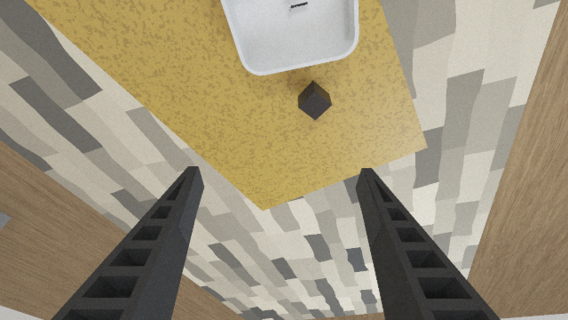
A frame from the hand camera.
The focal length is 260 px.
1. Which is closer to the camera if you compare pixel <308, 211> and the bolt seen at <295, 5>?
the bolt seen at <295, 5>
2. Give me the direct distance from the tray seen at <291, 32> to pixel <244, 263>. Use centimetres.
72.8 cm
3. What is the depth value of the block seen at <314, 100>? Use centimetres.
39.7 cm
